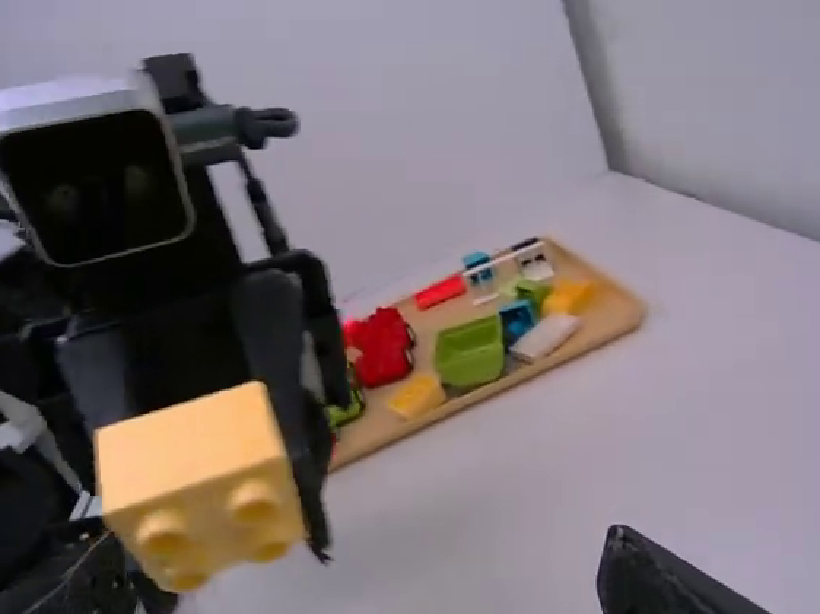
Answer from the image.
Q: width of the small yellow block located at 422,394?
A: 5cm
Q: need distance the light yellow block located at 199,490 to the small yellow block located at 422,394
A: 45cm
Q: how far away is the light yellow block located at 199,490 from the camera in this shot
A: 10cm
